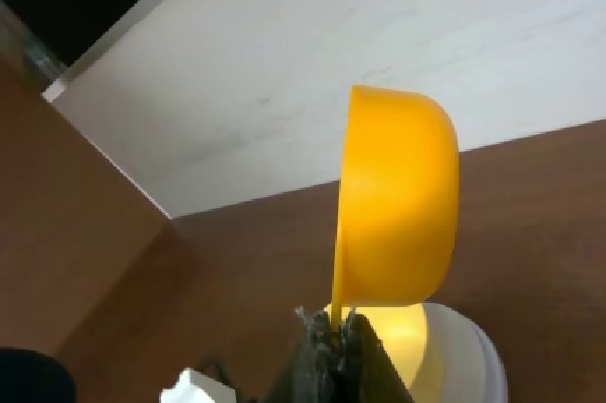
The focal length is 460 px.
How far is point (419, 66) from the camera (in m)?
0.541
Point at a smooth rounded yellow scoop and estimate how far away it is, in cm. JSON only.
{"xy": [398, 195], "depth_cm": 10.3}
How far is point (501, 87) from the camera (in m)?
0.514
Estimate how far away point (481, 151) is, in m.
0.575
